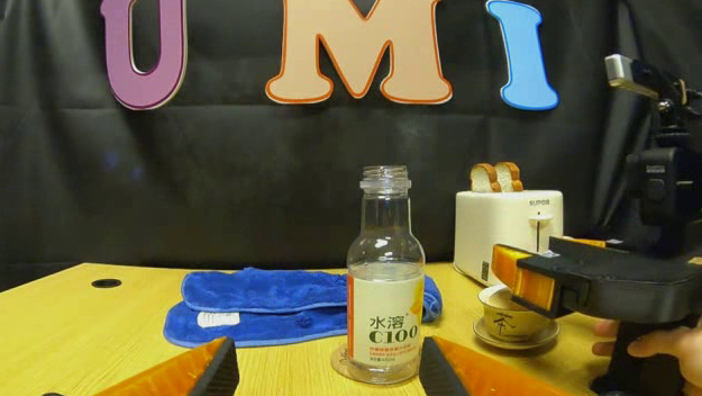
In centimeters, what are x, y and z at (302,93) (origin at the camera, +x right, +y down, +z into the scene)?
(-8.6, -21.3, 61.9)

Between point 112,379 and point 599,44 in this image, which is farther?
point 599,44

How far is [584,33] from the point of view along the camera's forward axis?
708mm

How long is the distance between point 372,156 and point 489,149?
0.791ft

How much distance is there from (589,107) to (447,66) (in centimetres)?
38.6

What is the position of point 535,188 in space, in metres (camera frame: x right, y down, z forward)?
(0.390, -0.020, 0.689)

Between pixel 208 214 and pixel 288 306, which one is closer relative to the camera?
pixel 288 306

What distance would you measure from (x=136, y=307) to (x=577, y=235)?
0.883 m

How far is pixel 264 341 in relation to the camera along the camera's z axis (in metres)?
0.361

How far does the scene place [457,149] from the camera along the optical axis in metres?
0.687

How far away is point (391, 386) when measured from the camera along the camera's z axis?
11.13 inches

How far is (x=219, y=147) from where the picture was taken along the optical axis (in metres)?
0.629

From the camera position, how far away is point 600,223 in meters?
0.693

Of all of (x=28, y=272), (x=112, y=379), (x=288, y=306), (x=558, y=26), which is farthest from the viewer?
(x=558, y=26)

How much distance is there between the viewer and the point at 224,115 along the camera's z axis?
62.1cm

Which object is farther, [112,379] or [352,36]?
[352,36]

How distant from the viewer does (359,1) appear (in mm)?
613

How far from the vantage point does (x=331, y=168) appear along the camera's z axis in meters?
0.663

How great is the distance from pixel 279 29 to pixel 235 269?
1.764 feet

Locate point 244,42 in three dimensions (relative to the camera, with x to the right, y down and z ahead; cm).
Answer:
(-19.7, -33.3, 59.7)

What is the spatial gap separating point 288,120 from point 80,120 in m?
0.457

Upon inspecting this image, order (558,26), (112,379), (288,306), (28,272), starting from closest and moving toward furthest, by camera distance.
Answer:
(112,379) < (288,306) < (28,272) < (558,26)

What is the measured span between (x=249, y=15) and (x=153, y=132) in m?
0.321
